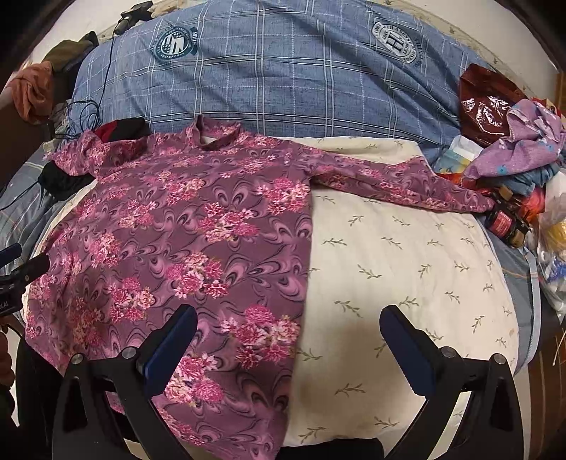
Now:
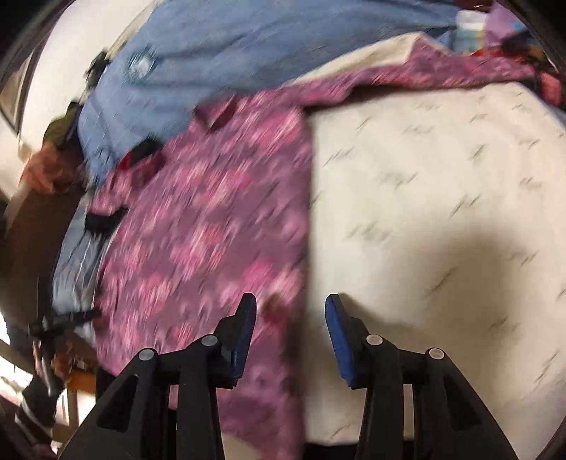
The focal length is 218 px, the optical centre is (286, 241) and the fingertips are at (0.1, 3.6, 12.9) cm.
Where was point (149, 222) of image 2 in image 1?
[125, 215]
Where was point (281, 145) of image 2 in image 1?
[286, 210]
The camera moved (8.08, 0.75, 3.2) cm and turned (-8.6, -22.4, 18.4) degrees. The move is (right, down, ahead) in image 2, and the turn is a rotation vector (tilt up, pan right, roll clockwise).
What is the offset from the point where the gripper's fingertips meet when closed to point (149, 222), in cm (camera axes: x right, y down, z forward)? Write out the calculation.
Match in image 1: (125, 215)
Lens distortion: too large to triangulate
Depth by eye ≈ 28.3 cm
Right of the camera ≈ -20.9 cm
Down from the camera ≈ -3.0 cm
Offset = (right, down, depth) − fingertips = (-20.9, -3.0, 28.3) − (0.1, 3.6, 12.9) = (-21.0, -6.6, 15.4) cm
Between the fingers? no
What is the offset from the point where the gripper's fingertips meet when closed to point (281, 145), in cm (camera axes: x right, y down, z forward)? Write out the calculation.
Match in image 1: (286, 210)
Lens distortion: small
Corrected for the turn = (286, 210) rotated by (8.6, 22.4, -18.4) degrees = (359, 159)
Parallax in x = 359 − 281 = 78 px
Pixels from centre = 359 − 286 = 73 px
Depth = (focal length × move right − pixels from centre × move ahead) ÷ parallax = (218 × 8.08 − 73 × 3.2) ÷ 78 = (1761.44 − 233.6) ÷ 78 = 1527.84 ÷ 78 = 19.6 cm
Right of the camera ≈ -0.5 cm
Down from the camera ≈ -9.3 cm
Offset = (right, down, depth) − fingertips = (-0.5, -9.3, 19.6) − (0.1, 3.6, 12.9) = (-0.6, -12.9, 6.7) cm
Between the fingers? no
